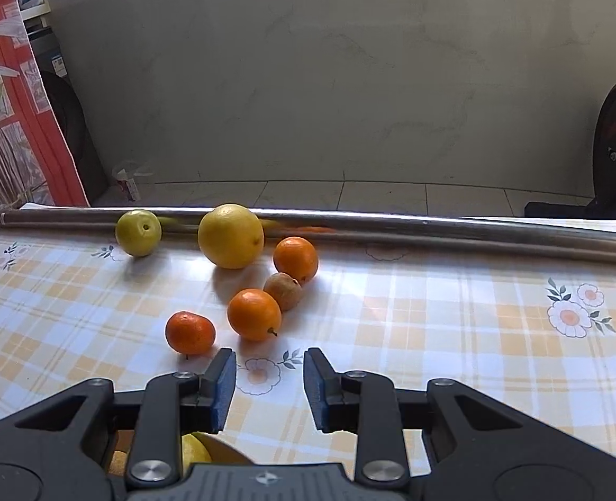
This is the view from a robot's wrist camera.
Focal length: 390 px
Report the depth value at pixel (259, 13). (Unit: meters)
About 1.109 meters.
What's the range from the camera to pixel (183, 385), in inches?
About 3.8 inches.
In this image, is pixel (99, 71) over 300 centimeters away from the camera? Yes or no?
No.
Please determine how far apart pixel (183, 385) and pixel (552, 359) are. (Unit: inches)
About 9.7 inches.
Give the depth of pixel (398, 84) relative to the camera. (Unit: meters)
About 1.171 meters.
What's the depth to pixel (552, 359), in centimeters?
About 22.9 centimeters.
